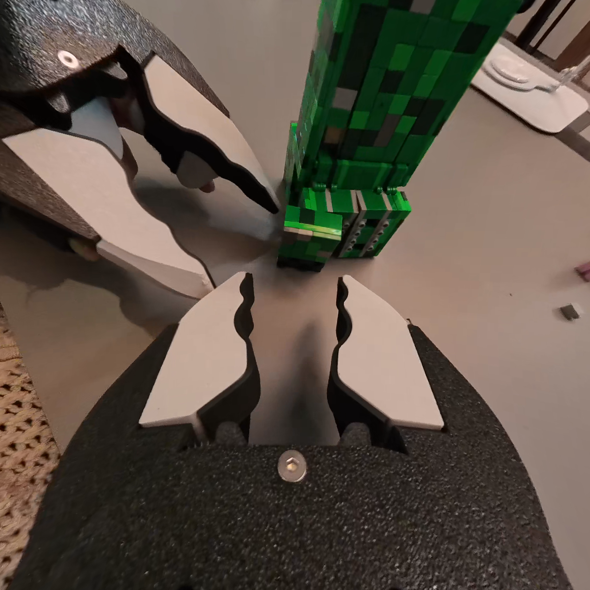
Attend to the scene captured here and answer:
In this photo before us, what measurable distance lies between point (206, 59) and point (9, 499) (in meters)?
0.385

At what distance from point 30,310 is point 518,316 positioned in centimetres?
32.8

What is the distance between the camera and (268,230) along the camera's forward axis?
0.190 meters

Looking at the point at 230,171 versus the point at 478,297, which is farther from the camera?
the point at 478,297

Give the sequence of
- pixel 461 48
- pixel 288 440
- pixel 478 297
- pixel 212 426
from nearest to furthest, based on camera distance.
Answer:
pixel 212 426 < pixel 461 48 < pixel 288 440 < pixel 478 297

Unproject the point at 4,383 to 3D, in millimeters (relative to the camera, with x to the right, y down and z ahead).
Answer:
(-149, 46, 127)

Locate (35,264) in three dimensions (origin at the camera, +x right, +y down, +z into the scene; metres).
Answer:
(-0.159, -0.019, 0.152)

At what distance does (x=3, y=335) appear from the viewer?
0.135m

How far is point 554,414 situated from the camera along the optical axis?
16.4cm

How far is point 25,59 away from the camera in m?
0.086

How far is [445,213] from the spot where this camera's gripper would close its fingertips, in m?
0.175

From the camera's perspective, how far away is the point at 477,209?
0.237 meters

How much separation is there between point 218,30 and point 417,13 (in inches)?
13.09

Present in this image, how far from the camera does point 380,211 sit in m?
0.147

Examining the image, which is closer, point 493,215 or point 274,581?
point 274,581

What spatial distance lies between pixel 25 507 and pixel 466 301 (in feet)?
0.937

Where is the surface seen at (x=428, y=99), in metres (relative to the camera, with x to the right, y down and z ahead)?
(0.061, -0.089, 0.112)

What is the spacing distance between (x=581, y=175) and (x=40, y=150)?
0.482m

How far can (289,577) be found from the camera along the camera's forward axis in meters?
0.037

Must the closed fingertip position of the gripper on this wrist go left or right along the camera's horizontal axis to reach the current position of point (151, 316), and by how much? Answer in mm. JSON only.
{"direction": "left", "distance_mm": 87}

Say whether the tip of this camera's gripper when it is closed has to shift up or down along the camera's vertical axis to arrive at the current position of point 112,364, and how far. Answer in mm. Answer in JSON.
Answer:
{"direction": "down", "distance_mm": 48}

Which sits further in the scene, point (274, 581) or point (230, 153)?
point (230, 153)

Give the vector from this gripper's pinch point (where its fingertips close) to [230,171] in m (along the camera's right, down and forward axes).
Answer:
(-0.038, -0.062, 0.001)

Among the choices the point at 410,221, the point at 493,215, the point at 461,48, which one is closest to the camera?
the point at 461,48

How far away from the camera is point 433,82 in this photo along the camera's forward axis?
106mm

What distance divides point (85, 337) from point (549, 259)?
1.189 feet

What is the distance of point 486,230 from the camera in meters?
0.227
